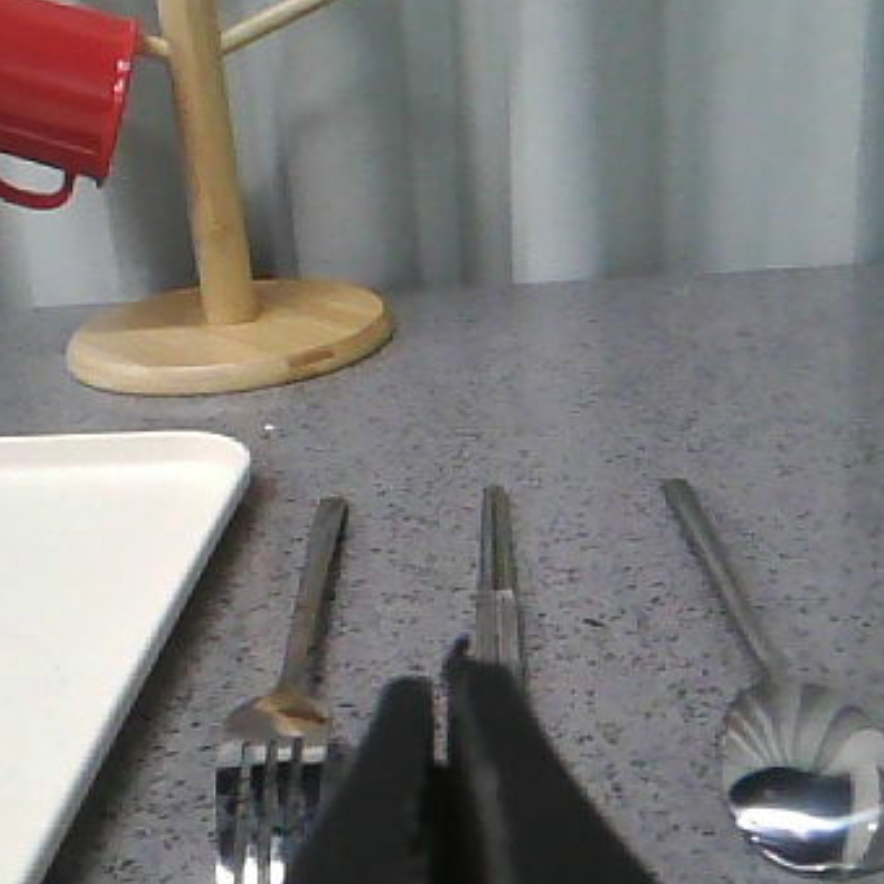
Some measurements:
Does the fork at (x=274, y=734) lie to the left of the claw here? Yes
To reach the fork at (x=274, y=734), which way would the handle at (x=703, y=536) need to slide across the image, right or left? Left
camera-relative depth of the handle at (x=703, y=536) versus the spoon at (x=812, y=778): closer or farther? Farther
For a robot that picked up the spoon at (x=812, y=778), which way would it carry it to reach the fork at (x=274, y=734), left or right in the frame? Left
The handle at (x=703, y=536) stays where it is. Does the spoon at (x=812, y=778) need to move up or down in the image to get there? Up
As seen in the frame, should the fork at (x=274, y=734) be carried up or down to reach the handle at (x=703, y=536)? Up
